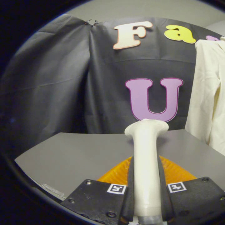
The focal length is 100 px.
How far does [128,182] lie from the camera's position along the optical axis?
3.04 inches

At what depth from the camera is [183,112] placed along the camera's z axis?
0.479 meters

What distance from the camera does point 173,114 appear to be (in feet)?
1.618

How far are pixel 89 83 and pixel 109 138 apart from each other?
0.383 m

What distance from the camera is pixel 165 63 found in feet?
1.540

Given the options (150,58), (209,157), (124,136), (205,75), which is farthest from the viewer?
(150,58)

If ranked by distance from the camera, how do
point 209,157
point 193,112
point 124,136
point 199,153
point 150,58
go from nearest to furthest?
point 209,157 → point 199,153 → point 193,112 → point 124,136 → point 150,58

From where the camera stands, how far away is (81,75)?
1.647ft

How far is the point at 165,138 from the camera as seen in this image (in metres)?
0.251

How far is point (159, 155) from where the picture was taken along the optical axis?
17.5 cm

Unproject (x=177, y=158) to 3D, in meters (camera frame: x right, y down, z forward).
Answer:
(0.115, 0.102, 0.146)

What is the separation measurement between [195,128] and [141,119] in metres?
0.382

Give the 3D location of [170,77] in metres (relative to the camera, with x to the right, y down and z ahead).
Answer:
(0.301, -0.230, 0.470)

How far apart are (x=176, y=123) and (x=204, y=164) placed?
46.3 cm

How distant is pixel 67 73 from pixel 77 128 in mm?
323

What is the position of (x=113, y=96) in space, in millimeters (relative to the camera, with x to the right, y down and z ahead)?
(5, -110, 615)

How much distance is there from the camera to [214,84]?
137 millimetres

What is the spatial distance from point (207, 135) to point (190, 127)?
8.3 centimetres

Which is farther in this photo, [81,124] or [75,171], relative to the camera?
[81,124]

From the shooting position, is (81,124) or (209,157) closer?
(209,157)

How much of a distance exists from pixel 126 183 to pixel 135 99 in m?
0.548

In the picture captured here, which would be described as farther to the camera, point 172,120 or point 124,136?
point 172,120

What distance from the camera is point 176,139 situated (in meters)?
0.227
